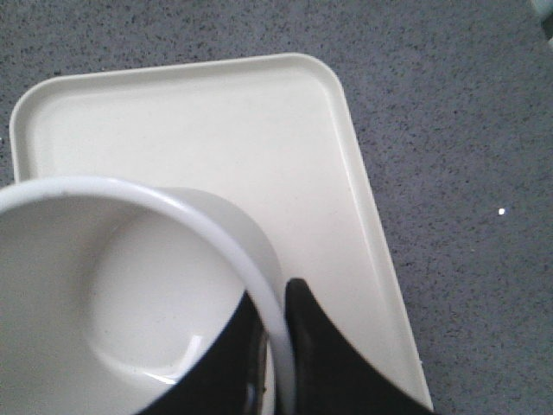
Query: Need depth of pixel (193, 27) from the camera.
Result: 12.3 in
Query: Estimate depth: pixel (328, 167).
Result: 11.9 in
Query: Note to self: check how much farther pixel (67, 149) is from the camera than pixel (29, 242).
Result: 5.9 in
Query: Can you see whether pixel (159, 268) or pixel (482, 153) is farther from the camera?
Result: Pixel (482, 153)
Query: camera to pixel (479, 221) distance pls
Result: 12.5 in
